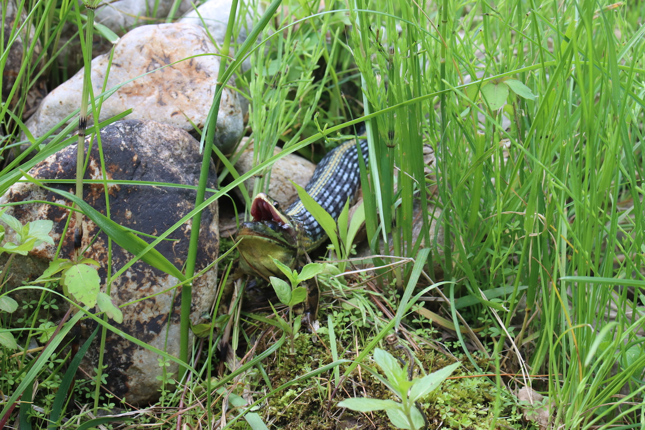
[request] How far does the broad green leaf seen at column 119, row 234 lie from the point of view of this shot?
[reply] 279 mm
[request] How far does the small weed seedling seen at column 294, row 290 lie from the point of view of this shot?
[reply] 303 mm
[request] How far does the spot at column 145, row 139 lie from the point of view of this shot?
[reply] 375 mm
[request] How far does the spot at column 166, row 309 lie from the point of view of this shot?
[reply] 341 mm
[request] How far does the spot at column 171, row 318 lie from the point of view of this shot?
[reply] 341 mm
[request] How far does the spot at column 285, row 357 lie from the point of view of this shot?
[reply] 338 mm
